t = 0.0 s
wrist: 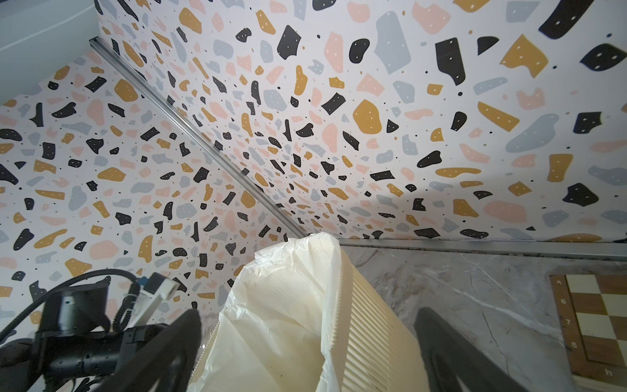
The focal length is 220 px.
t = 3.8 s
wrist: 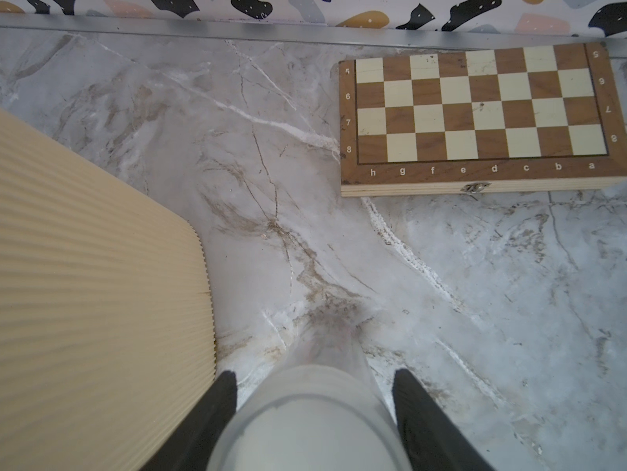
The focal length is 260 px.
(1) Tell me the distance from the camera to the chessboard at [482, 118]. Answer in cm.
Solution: 23.1 cm
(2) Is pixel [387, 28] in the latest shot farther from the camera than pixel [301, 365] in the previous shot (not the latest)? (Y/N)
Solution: N
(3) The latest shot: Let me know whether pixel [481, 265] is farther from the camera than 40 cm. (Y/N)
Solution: N
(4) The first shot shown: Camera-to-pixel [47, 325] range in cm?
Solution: 31.7 cm
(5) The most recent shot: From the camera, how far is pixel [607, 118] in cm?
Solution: 22.1 cm
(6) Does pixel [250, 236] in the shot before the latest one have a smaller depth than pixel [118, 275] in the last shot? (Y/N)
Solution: N
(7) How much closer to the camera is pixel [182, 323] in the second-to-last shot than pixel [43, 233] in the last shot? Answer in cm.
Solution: 2.5 cm
